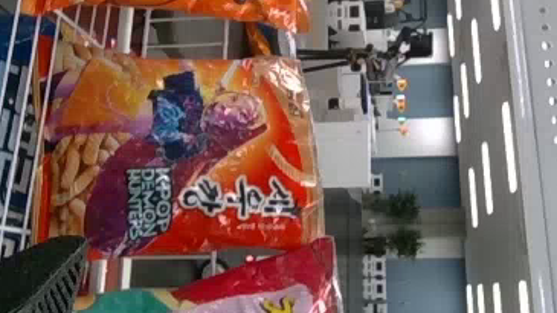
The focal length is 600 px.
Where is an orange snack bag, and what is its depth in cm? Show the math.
Position in the image: (171, 156)
Endpoints: (44, 145), (314, 150)
Size in pixels = √((314 − 44)² + (150 − 145)²) = 270 px
Physical size ≈ 20.3 cm
Depth = focal length × physical size ÷ size in pixels = 600 × 20.3 ÷ 270 = 45.1 cm
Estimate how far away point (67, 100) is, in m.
0.430
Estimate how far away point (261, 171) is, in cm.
45.8
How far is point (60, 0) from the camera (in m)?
0.419
